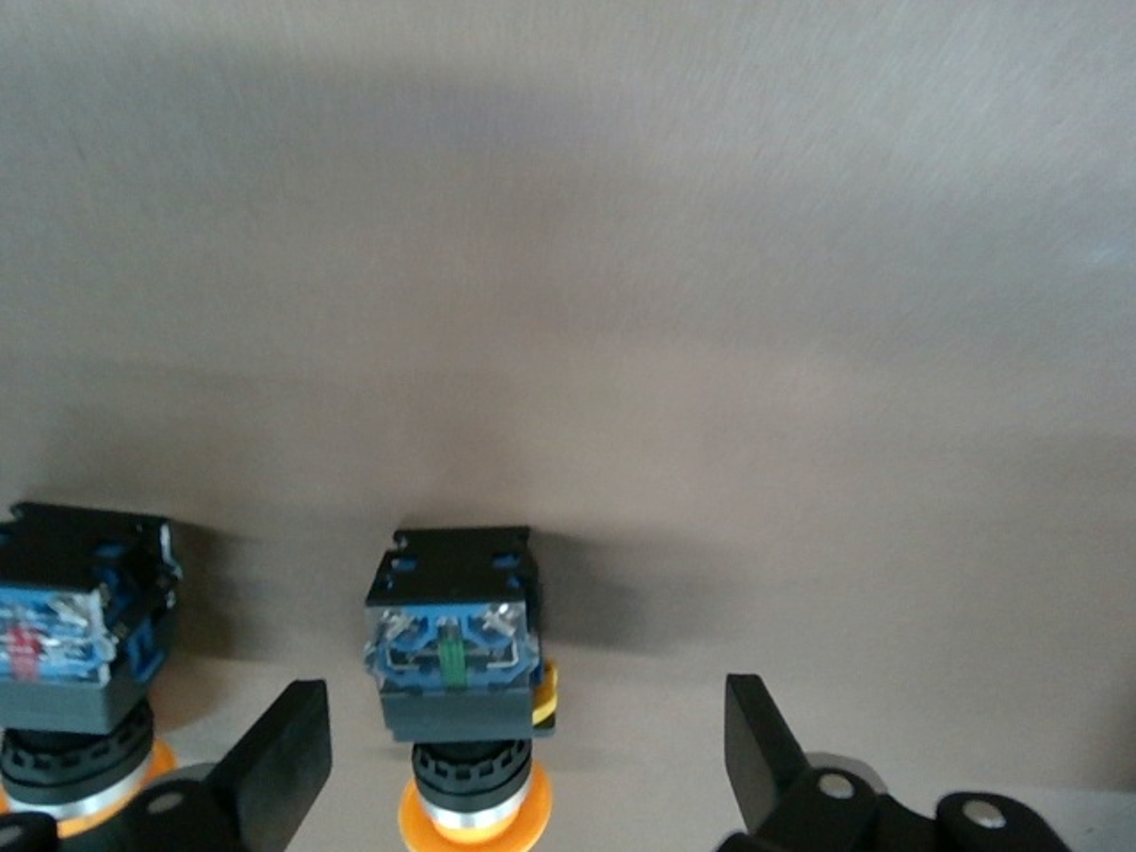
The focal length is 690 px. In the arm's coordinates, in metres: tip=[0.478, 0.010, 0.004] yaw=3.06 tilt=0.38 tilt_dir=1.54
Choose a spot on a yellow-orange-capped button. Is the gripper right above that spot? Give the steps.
Yellow-orange-capped button: pixel (457, 655)
Going straight down, the gripper lands at: (530, 693)
Error right in the picture ≈ -0.014 m
Error up in the picture ≈ 0.024 m
Picture right, in the arm's axes = (cos(yaw), sin(yaw)) = (cos(3.06), sin(3.06)) = (-0.997, 0.082)
Picture up, in the arm's axes = (-sin(yaw), cos(yaw)) = (-0.082, -0.997)
Move = error right × picture right + error up × picture up = -0.014 × (-0.997, 0.082) + 0.024 × (-0.082, -0.997) = (0.012, -0.025) m
New position = tip + move = (0.478, 0.010) + (0.012, -0.025) = (0.490, -0.015) m
Distance to move = √(0.012² + (-0.025)²) = 0.028 m
Lined up (within 0.02 m)? 0.028 ≥ 0.02, so no
